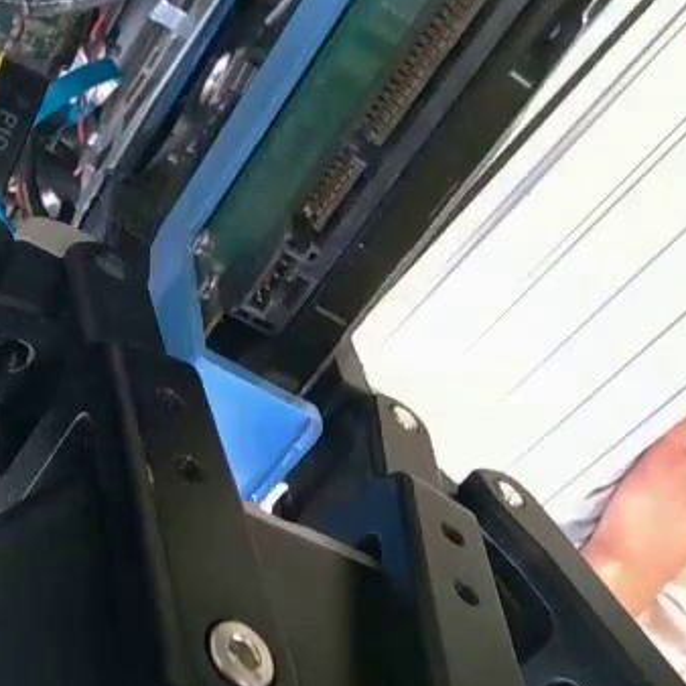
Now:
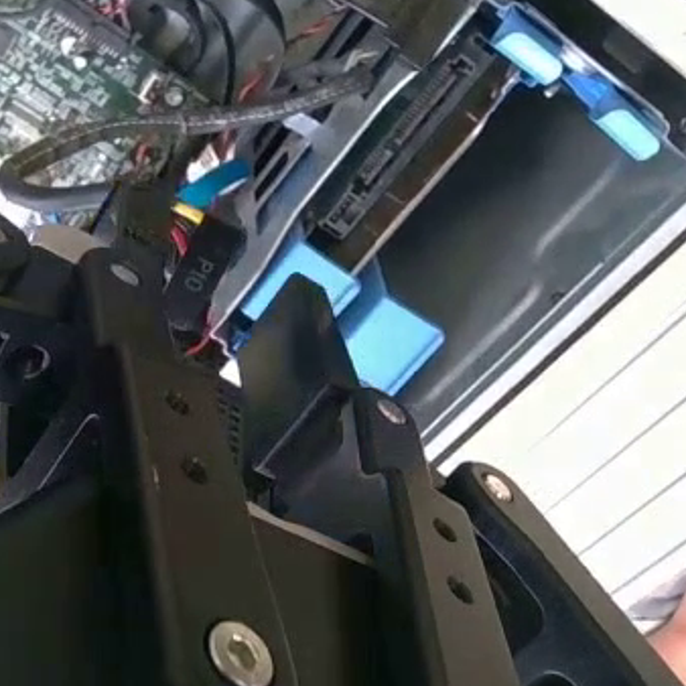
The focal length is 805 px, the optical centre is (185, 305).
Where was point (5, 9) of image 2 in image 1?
out of view
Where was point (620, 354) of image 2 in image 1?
[527, 270]
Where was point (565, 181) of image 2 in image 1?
hidden
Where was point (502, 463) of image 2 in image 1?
[416, 388]
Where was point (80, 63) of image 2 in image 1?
out of view
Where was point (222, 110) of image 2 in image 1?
out of view
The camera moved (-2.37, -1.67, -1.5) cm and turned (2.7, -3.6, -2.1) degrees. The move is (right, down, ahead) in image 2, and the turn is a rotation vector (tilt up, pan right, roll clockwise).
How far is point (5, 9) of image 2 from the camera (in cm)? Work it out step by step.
Same point in image 1: out of view, so can't triangulate
Estimated depth ≈ 31.6 cm
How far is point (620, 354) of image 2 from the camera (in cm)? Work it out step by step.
Same point in image 1: (527, 270)
Lens distortion: small
Without the rotation = (527, 270) rotated by (-2.7, 3.6, 2.1) degrees = (589, 321)
Shift in y = 321 - 354 = -33 px
Pixels from centre = 321 - 305 = 16 px
Depth = (focal length * move down - pixels from centre * move ahead) / shift = (805 * (-1.67) - 16 * (-1.5)) / (-33) = (-1344.35 - (-24)) / (-33) = -1320.35 / (-33) = 40.0 cm
